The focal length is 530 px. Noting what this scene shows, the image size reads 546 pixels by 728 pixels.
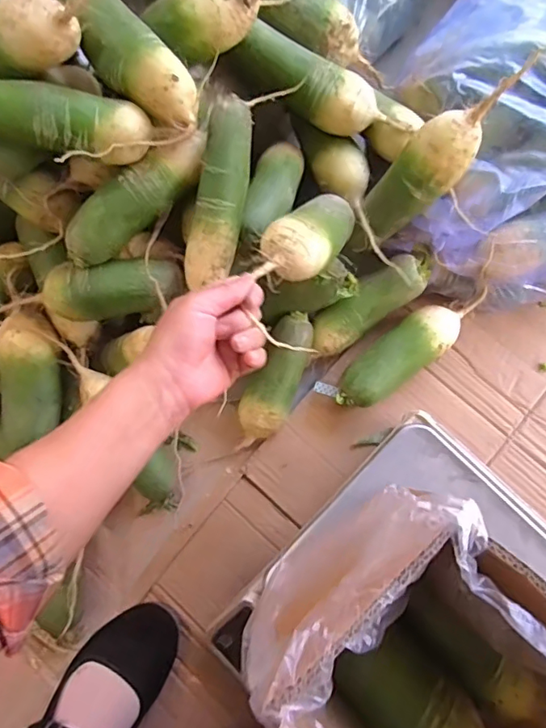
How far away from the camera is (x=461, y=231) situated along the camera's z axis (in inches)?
22.89

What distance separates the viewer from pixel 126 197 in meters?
0.488

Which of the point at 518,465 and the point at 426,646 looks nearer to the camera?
the point at 426,646

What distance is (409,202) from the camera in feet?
1.828

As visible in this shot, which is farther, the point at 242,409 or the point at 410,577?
the point at 242,409

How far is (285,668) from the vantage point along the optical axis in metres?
0.249

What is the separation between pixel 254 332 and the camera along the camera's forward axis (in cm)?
41.4

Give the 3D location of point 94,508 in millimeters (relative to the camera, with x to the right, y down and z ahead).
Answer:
(-119, 97, 354)

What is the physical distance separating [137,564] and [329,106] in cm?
54.2

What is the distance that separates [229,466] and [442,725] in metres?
0.329

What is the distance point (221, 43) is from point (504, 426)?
0.513 metres

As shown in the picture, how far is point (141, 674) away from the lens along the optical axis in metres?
0.570

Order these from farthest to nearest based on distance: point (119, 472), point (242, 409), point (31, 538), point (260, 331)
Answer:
point (242, 409), point (260, 331), point (119, 472), point (31, 538)

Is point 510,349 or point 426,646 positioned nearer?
point 426,646

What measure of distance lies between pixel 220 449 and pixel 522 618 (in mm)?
406

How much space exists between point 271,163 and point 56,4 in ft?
0.776

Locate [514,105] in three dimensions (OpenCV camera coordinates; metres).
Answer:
(0.255, -0.273, 0.557)

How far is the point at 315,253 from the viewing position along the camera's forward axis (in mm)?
470

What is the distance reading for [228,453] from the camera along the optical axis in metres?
0.611

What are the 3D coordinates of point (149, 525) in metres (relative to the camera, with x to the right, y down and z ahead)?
(-0.142, 0.184, 0.604)

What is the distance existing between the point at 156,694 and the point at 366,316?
473mm

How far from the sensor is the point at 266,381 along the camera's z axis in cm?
57.9

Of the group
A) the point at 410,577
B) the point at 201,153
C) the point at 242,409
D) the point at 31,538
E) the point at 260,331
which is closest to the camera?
the point at 410,577
